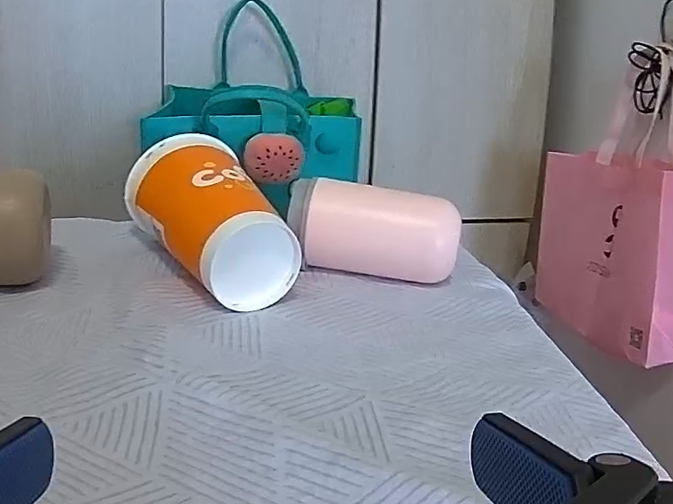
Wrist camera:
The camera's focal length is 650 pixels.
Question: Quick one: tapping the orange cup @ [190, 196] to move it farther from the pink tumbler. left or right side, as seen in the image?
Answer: right

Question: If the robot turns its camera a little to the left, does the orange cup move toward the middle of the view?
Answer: yes

